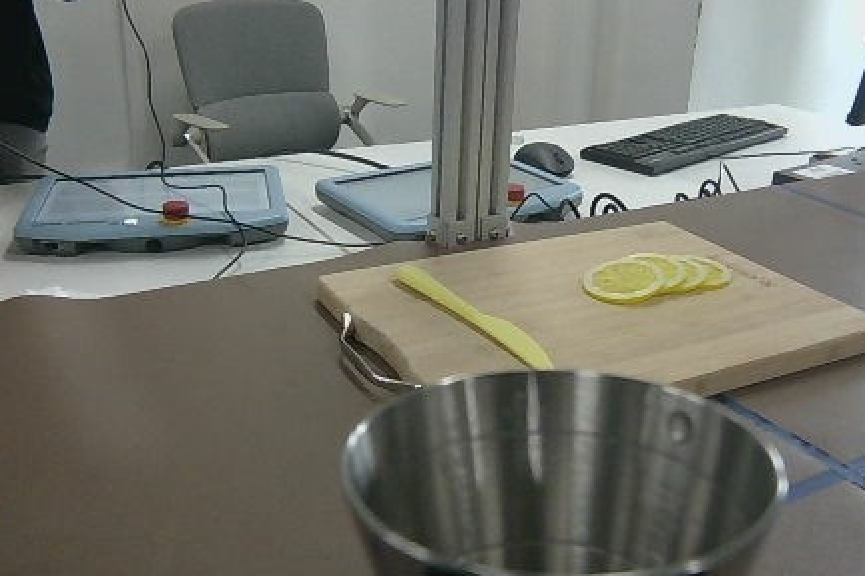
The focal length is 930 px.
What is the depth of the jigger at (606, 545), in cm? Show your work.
Physical span ≈ 7.2 cm
Edges: (365, 545), (756, 545)
Span in the image = 756 − 365 = 391 px
Distance from the camera = focal length × physical span / span in the image = 930 × 7.2 / 391 = 17.1 cm
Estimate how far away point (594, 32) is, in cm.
283.3
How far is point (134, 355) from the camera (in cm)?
58.9
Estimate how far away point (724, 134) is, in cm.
160.0
